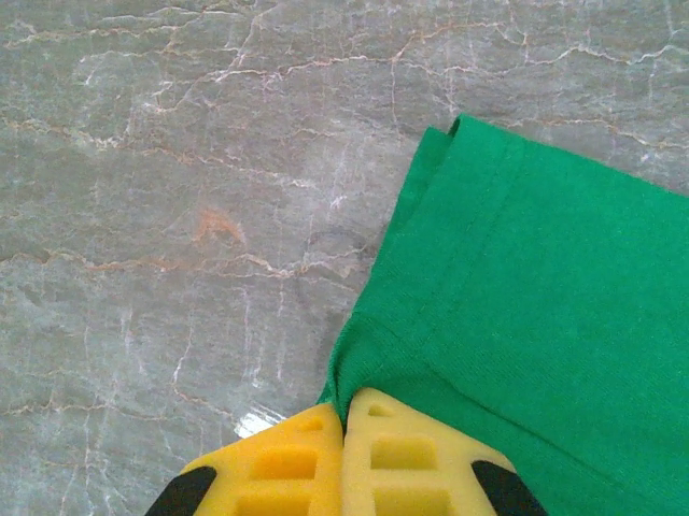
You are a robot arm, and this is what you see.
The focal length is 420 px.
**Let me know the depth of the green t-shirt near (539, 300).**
12.7 centimeters

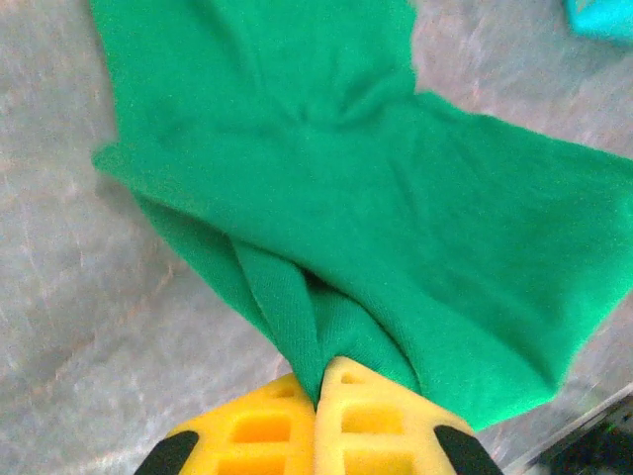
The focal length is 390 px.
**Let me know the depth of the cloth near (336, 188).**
25.8 centimeters

